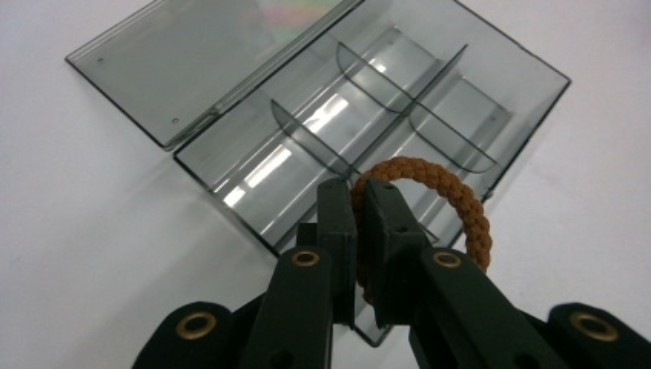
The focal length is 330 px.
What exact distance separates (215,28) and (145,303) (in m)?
0.180

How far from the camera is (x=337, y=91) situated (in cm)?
22.1

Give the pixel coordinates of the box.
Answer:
(430, 108)

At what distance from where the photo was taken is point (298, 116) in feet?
0.699

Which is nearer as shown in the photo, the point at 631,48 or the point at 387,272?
the point at 387,272

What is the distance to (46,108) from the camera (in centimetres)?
20.2

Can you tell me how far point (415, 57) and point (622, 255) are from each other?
184 millimetres

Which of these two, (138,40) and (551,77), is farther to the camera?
(138,40)

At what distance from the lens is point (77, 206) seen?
18.6 cm

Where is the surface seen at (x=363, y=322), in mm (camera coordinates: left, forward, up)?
(-20, 179, -74)

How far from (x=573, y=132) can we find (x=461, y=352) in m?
0.242

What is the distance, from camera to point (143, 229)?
18.5 centimetres

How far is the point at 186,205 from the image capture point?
7.51 inches

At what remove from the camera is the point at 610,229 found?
210 millimetres

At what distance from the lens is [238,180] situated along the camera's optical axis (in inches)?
7.73

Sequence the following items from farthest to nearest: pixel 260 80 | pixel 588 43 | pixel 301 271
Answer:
1. pixel 588 43
2. pixel 260 80
3. pixel 301 271

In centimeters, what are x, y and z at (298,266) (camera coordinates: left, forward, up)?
(0.6, 6.8, -1.7)

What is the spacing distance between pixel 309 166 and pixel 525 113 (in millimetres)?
158
